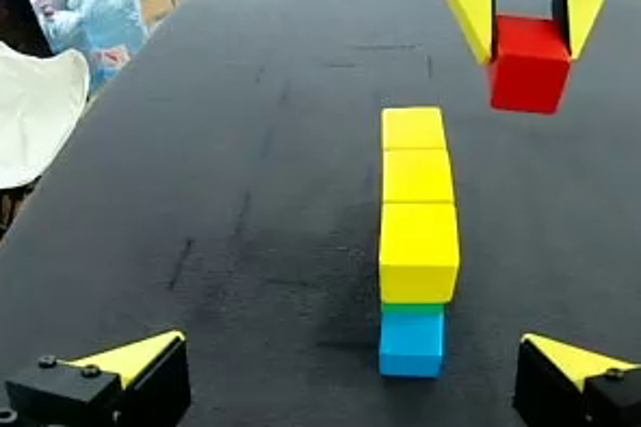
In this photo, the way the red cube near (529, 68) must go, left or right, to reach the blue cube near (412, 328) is left.
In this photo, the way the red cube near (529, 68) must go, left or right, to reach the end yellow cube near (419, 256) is left.
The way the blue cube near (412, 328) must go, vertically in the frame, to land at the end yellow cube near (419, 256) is up.
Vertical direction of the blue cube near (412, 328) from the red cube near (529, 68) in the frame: down
